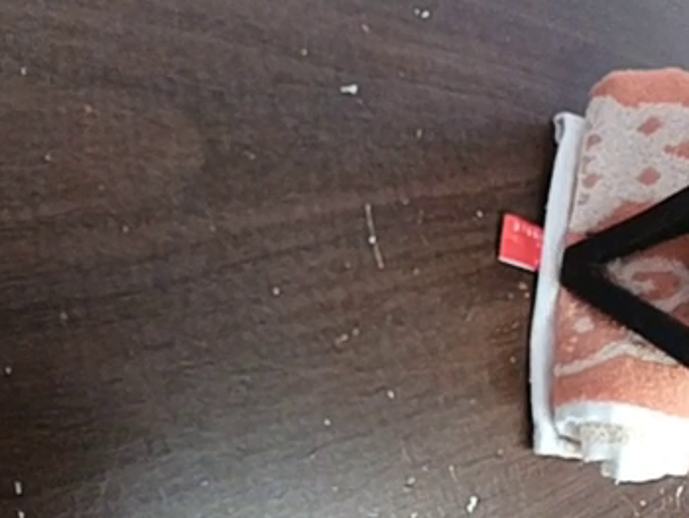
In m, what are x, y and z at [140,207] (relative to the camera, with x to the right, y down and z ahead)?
(-0.048, -0.012, 0.151)

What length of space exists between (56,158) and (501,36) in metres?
0.17

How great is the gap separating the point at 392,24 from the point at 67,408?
0.492 feet

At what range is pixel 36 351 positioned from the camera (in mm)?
132

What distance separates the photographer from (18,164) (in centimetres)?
13.5

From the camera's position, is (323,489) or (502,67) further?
(502,67)

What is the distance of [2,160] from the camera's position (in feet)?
0.44

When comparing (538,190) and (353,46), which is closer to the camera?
(353,46)

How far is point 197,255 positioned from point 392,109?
7.9cm

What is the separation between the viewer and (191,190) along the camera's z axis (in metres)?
0.16

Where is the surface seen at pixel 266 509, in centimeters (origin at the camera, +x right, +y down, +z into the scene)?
(-2.0, 6.2, 15.6)

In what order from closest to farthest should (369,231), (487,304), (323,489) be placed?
(323,489), (369,231), (487,304)

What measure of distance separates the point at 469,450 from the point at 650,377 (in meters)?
0.06

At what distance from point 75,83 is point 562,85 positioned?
0.627 feet

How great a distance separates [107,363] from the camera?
14.1 centimetres

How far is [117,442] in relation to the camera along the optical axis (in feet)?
0.45

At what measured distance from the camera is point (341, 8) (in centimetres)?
19.5

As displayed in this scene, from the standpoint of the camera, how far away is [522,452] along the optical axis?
211 millimetres

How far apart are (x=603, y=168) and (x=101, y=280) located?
162 millimetres

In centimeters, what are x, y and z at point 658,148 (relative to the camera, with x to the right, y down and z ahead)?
(10.4, -3.8, 20.2)

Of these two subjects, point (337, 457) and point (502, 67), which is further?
point (502, 67)

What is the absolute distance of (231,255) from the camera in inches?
6.38

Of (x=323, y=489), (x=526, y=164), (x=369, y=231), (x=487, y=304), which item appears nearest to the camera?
(x=323, y=489)
